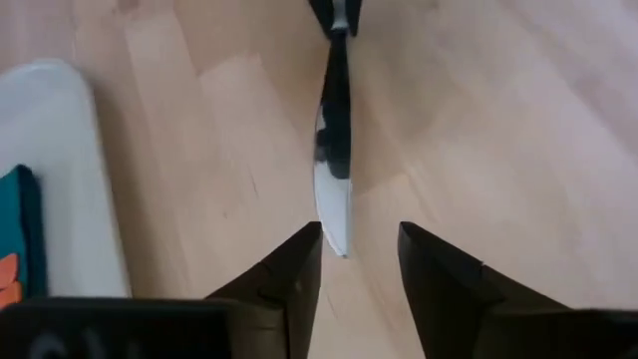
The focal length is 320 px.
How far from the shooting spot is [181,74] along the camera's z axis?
0.237 meters

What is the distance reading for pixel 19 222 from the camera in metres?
0.219

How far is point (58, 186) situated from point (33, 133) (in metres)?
0.063

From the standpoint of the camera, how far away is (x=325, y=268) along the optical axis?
172 mm

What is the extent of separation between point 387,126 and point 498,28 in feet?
0.278

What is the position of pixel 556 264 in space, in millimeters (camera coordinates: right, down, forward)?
(107, 37, 145)

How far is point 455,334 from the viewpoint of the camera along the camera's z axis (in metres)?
0.068

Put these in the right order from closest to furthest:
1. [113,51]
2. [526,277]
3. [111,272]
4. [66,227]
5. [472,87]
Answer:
1. [526,277]
2. [472,87]
3. [111,272]
4. [66,227]
5. [113,51]

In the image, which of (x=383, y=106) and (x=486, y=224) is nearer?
(x=486, y=224)

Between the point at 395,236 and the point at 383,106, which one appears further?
the point at 383,106

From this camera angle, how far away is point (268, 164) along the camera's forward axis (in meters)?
0.198

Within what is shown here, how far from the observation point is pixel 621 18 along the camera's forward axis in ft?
0.546

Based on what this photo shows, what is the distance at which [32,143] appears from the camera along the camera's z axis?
0.257m

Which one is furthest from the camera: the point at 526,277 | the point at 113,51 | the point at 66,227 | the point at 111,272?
the point at 113,51

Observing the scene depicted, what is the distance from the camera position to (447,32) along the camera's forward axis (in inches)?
7.47

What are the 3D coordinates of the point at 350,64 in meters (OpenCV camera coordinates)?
(0.018, -0.074, 0.201)

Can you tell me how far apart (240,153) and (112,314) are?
0.175m

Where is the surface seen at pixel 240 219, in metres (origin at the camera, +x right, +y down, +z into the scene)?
(-0.049, 0.022, 0.193)

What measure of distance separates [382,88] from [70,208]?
0.758ft

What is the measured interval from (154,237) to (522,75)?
0.237 m

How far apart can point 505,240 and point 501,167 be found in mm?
37

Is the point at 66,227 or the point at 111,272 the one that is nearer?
the point at 111,272

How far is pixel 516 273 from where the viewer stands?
0.486ft
